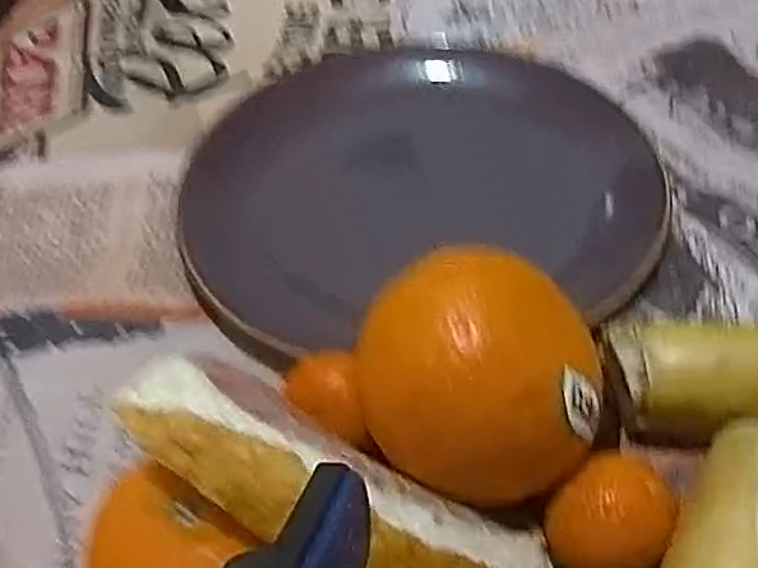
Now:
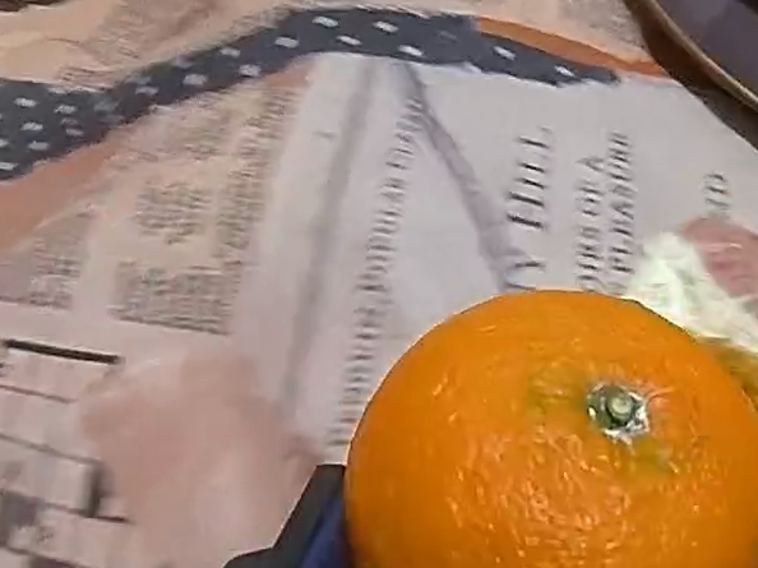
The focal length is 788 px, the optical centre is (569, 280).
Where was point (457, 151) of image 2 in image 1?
[35, 420]
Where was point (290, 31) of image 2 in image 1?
out of view
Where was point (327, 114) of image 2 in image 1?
out of view
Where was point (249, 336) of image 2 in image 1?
out of view
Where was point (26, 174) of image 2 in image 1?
out of view
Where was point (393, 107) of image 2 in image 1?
out of view
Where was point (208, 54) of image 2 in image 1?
out of view
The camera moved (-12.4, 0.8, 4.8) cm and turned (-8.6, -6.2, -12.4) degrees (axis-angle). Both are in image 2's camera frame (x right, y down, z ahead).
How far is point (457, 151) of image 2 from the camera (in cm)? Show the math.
Match in image 1: (35, 420)
Lens distortion: too large to triangulate
Depth by eye ≈ 17.9 cm
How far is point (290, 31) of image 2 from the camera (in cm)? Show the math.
Match in image 1: out of view, so can't triangulate
Depth by eye ≈ 19.1 cm
